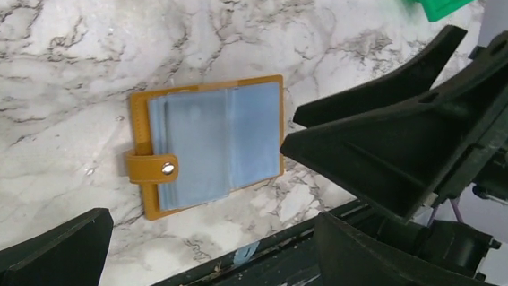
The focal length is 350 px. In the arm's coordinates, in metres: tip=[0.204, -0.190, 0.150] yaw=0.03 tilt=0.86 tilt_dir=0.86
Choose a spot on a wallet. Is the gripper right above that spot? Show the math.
Wallet: at (208, 141)
Going straight down, the gripper lands at: (96, 162)
Gap right in the image ~ 0.091 m
Gap up in the image ~ 0.006 m
Image right, in the arm's axes = (cos(yaw), sin(yaw)) = (cos(0.03), sin(0.03)) = (1.000, 0.030)
Image up, in the arm's axes = (-sin(yaw), cos(yaw)) = (-0.030, 1.000)
Move = gap right * image right + gap up * image up = 0.091 * (1.000, 0.030) + 0.006 * (-0.030, 1.000) = (0.091, 0.009) m
Target = tip + move = (0.204, -0.190) + (0.091, 0.009) = (0.295, -0.181) m
Length of the move = sqrt(0.091**2 + 0.009**2) = 0.091 m
Lined up (within 0.02 m)? 0.091 >= 0.02, so no
